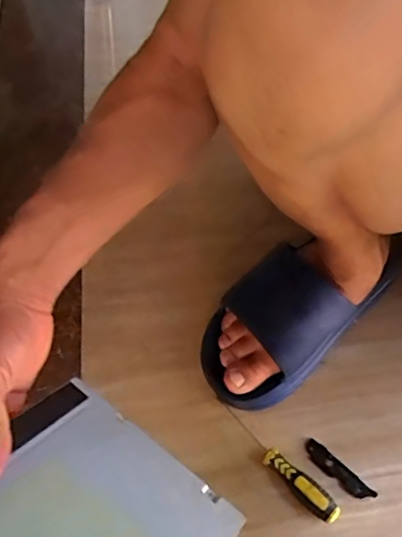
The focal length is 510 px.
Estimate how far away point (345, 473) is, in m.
0.487
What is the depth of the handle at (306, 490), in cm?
47.4
